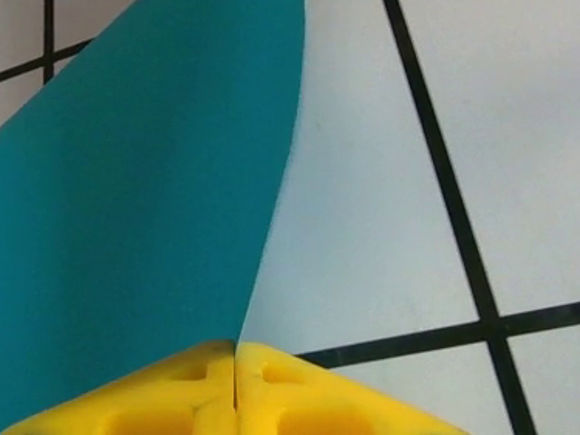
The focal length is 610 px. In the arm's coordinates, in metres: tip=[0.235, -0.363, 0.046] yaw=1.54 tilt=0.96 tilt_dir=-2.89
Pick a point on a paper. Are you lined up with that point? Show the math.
Paper: at (92, 245)
Spot straight below the gripper: (295, 397)
Offset right in the image ≈ -0.050 m
Offset up in the image ≈ 0.036 m
Image right, in the arm's axes = (cos(yaw), sin(yaw)) = (cos(1.54), sin(1.54)) = (0.031, 1.000)
Image up, in the arm's axes = (-sin(yaw), cos(yaw)) = (-1.000, 0.031)
Move = offset right × image right + offset up × image up = -0.050 × (0.031, 1.000) + 0.036 × (-1.000, 0.031) = (-0.038, -0.049) m
New position = tip + move = (0.235, -0.363) + (-0.038, -0.049) = (0.197, -0.412) m
Distance to move = √((-0.038)² + (-0.049)²) = 0.062 m
Lined up (within 0.02 m)? 0.062 ≥ 0.02, so no
